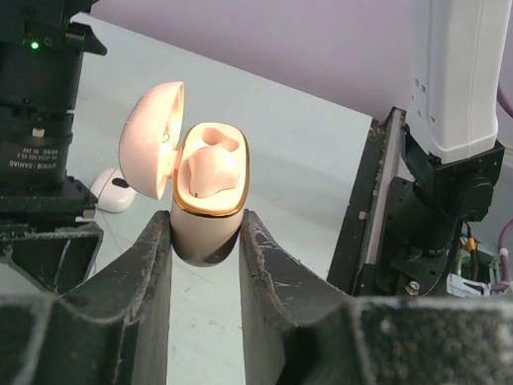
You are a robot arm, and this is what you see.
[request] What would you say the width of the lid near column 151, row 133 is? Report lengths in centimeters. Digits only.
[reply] 1.7
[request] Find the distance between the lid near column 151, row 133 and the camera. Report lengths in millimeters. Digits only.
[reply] 118
